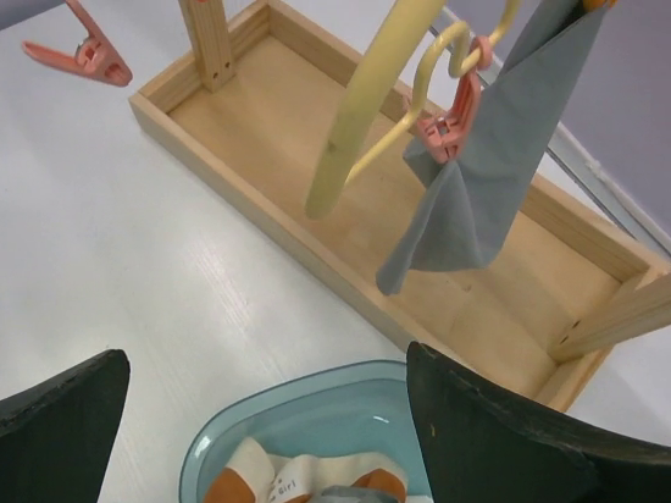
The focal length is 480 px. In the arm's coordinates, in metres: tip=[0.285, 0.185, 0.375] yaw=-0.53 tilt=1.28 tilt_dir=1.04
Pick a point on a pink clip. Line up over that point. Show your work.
Pink clip: at (98, 61)
Spot straight below the gripper: (279, 453)
Offset right in the image ≈ -0.080 m
Offset up in the image ≈ 0.147 m
Image right, in the arm's axes = (cos(yaw), sin(yaw)) = (cos(-0.53), sin(-0.53)) = (0.863, -0.506)
Image up, in the arm's axes = (-sin(yaw), cos(yaw)) = (0.506, 0.863)
Move = offset right × image right + offset up × image up = -0.080 × (0.863, -0.506) + 0.147 × (0.506, 0.863) = (0.005, 0.167) m
Goal = tip + move = (0.285, 0.185) + (0.005, 0.167) = (0.290, 0.352) m
Distance to move = √(0.005² + 0.167²) = 0.167 m
Lined up already (within 0.02 m)? 0.167 ≥ 0.02, so no
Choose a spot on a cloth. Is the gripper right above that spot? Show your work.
Cloth: at (466, 211)
Spot straight below the gripper: (279, 453)
Offset right in the image ≈ 0.120 m
Offset up in the image ≈ 0.124 m
Image right, in the arm's axes = (cos(yaw), sin(yaw)) = (cos(-0.53), sin(-0.53)) = (0.863, -0.506)
Image up, in the arm's axes = (-sin(yaw), cos(yaw)) = (0.506, 0.863)
Move = offset right × image right + offset up × image up = 0.120 × (0.863, -0.506) + 0.124 × (0.506, 0.863) = (0.166, 0.046) m
Goal = tip + move = (0.285, 0.185) + (0.166, 0.046) = (0.451, 0.231) m
Distance to move = √(0.166² + 0.046²) = 0.172 m
Lined up (within 0.02 m)? 0.172 ≥ 0.02, so no
